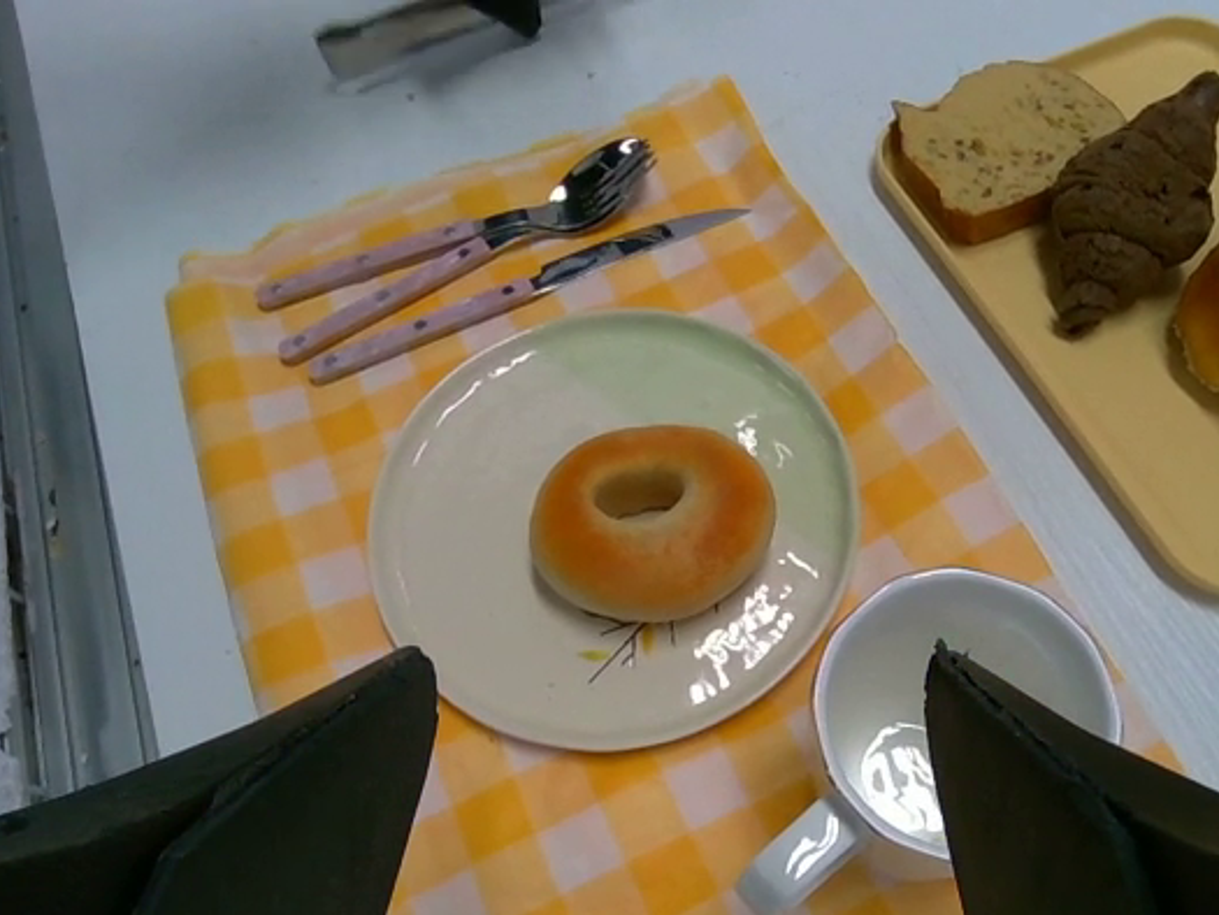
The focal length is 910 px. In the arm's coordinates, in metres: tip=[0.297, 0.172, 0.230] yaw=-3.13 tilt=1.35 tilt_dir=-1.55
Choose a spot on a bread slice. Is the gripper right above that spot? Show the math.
Bread slice: at (983, 156)
Where the gripper would land: (714, 864)
Gap right in the image ≈ 0.131 m
Gap up in the image ≈ 0.332 m
Image right, in the arm's axes = (cos(yaw), sin(yaw)) = (cos(-3.13), sin(-3.13)) = (-1.000, -0.012)
Image up, in the arm's axes = (-sin(yaw), cos(yaw)) = (0.012, -1.000)
Move = gap right × image right + gap up × image up = 0.131 × (-1.000, -0.012) + 0.332 × (0.012, -1.000) = (-0.127, -0.334) m
Target = tip + move = (0.297, 0.172) + (-0.127, -0.334) = (0.170, -0.162) m
Distance to move = √((-0.127)² + (-0.334)²) = 0.357 m
Lined up (within 0.02 m)? 0.357 ≥ 0.02, so no
